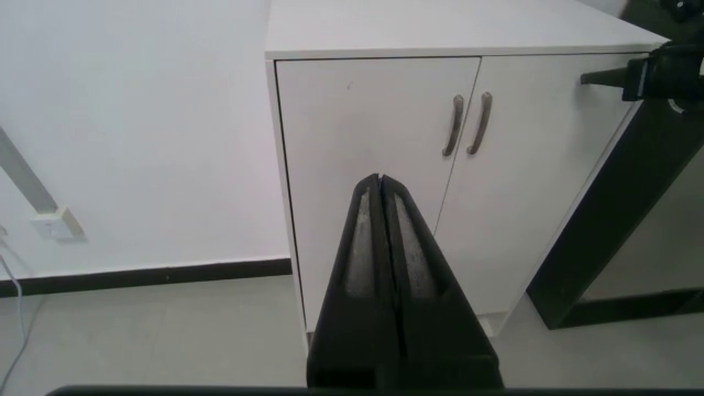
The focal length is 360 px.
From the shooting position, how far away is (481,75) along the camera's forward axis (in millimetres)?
436

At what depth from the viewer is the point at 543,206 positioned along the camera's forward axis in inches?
24.25

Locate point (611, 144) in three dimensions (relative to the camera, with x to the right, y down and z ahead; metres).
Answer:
(0.397, -0.084, 0.542)

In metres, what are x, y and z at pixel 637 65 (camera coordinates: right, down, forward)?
(0.299, -0.140, 0.371)

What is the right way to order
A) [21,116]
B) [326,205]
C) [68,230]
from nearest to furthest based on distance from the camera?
[326,205]
[21,116]
[68,230]

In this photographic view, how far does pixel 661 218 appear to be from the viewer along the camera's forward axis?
675mm

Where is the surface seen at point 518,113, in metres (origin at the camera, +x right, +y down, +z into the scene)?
(0.226, -0.116, 0.481)

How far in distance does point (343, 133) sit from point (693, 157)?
575 millimetres

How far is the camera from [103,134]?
71.3 centimetres

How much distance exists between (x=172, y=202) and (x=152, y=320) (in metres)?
0.35

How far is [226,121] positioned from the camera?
0.72 metres

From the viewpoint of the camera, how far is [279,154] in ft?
1.49

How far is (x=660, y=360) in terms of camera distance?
0.94 m

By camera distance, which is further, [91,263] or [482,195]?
[91,263]

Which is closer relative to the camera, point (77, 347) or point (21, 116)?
point (21, 116)

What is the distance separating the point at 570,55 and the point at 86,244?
107.8 centimetres

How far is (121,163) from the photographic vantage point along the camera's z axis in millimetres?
757

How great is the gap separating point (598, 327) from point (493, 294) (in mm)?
448

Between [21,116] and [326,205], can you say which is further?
[21,116]

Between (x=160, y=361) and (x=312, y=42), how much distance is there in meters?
0.86

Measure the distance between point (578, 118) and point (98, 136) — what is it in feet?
2.79

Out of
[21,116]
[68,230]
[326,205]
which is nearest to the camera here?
[326,205]

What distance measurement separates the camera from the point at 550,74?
0.45m
